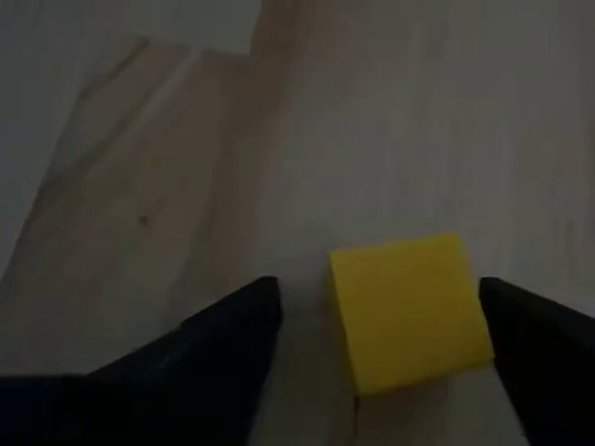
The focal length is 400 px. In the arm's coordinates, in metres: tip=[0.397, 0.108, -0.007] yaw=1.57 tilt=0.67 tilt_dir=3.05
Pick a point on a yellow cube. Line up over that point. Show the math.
Yellow cube: at (408, 309)
Going straight down, the gripper lands at: (382, 292)
Gap right in the picture ≈ 0.002 m
Gap up in the picture ≈ -0.007 m
Picture right, in the arm's axes = (cos(yaw), sin(yaw)) = (cos(1.57), sin(1.57)) = (0.001, 1.000)
Picture up, in the arm's axes = (-sin(yaw), cos(yaw)) = (-1.000, 0.001)
Move = gap right × picture right + gap up × picture up = 0.002 × (0.001, 1.000) + (-0.007) × (-1.000, 0.001) = (0.007, 0.002) m
Goal = tip + move = (0.397, 0.108) + (0.007, 0.002) = (0.404, 0.110) m
Distance to move = √(0.007² + 0.002²) = 0.007 m
Lined up to begin with (within 0.02 m)? 0.007 < 0.02, so yes
